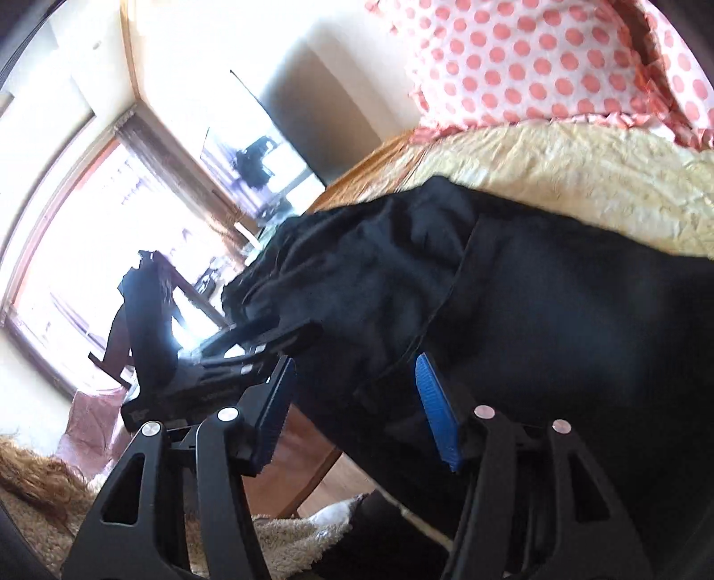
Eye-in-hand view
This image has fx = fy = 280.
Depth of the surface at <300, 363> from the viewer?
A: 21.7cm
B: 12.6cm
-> A: 21.7cm
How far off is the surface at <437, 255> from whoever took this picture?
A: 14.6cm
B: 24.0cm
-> B: 24.0cm
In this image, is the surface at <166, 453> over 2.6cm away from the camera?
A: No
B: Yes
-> B: Yes
